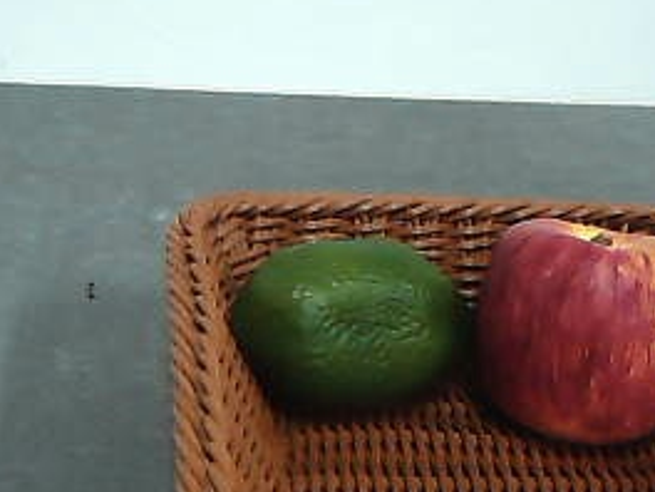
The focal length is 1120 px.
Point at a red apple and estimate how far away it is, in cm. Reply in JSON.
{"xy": [586, 309], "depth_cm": 34.2}
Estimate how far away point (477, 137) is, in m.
0.688
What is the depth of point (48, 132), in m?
0.642
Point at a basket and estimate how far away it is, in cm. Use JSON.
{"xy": [432, 490], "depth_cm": 35.0}
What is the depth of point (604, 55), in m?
0.750
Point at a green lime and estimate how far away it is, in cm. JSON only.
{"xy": [348, 326], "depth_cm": 35.5}
